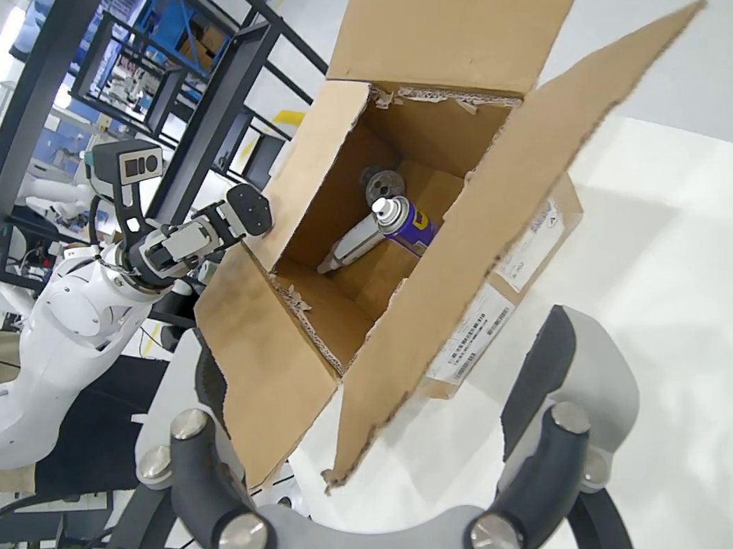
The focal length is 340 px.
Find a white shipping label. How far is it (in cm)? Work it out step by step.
Pixel: (490, 309)
Endpoints: (442, 381), (500, 293)
Span in the image = sqrt((500 - 442)**2 + (381 - 293)**2) = 105 px
Actual span ~ 10.2 cm
Depth = focal length * actual span / span in the image = 340 * 10.2 / 105 = 33.0 cm
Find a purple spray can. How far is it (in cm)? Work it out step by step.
Pixel: (400, 222)
Endpoints: (390, 238), (415, 207)
Span in the image = sqrt((415 - 390)**2 + (238 - 207)**2) = 40 px
Actual span ~ 4.1 cm
Depth = focal length * actual span / span in the image = 340 * 4.1 / 40 = 34.8 cm
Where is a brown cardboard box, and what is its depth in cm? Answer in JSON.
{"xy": [449, 29], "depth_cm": 25.9}
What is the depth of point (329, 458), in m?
0.453
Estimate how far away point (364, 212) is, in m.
0.540
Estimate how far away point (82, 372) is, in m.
0.434
